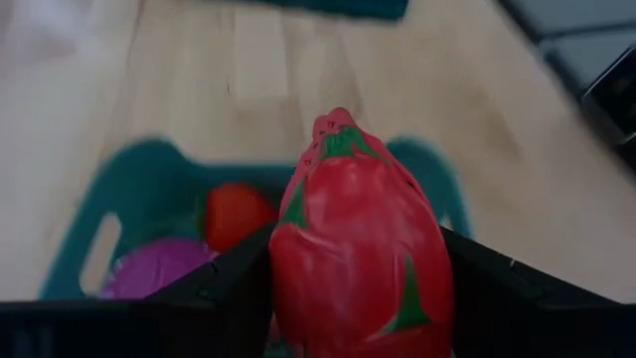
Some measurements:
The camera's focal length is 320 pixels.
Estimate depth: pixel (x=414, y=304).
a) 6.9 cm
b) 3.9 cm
a) 6.9 cm
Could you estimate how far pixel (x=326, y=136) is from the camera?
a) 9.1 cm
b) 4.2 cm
a) 9.1 cm
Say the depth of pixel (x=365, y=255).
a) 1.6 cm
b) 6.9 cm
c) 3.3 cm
b) 6.9 cm
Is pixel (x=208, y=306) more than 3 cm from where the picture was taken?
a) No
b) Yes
b) Yes
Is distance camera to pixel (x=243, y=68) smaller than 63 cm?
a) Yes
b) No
a) Yes
